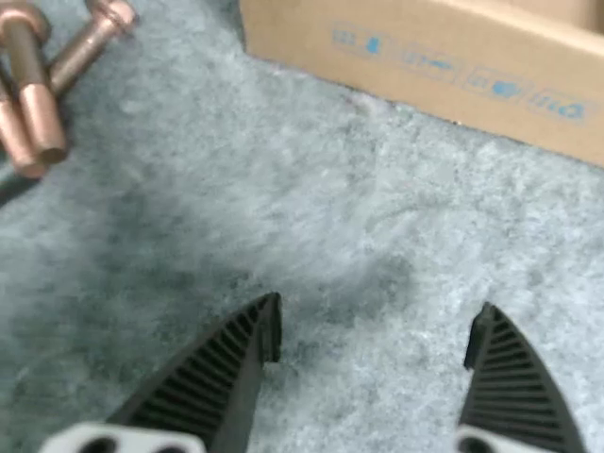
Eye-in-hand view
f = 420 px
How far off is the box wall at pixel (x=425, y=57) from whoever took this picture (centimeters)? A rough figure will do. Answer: About 14 centimeters.
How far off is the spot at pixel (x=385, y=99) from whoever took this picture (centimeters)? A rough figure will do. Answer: Estimated at 16 centimeters.
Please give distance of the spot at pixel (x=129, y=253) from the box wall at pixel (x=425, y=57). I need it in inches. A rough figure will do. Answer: Roughly 5 inches in a straight line.
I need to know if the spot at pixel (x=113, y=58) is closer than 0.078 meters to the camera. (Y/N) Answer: N
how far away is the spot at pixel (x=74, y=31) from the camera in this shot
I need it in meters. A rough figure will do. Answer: The spot at pixel (x=74, y=31) sits about 0.16 meters away.
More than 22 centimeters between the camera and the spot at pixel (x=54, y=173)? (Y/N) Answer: N
